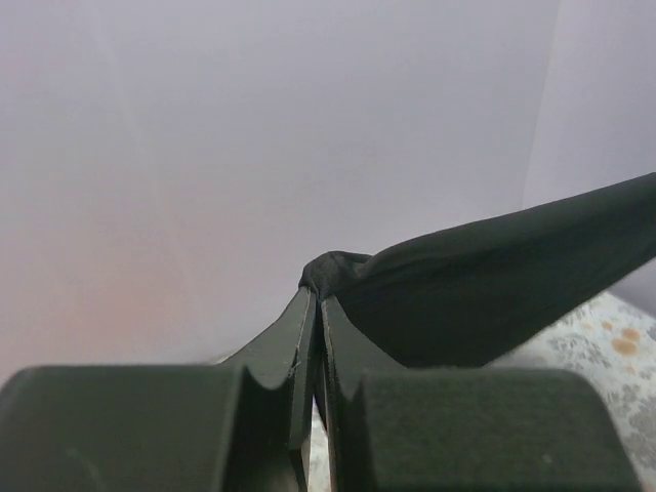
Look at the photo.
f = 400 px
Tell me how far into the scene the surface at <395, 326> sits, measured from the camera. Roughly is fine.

19 cm

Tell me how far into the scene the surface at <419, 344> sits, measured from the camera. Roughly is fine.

20 cm

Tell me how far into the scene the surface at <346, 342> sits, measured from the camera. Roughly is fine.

9 cm

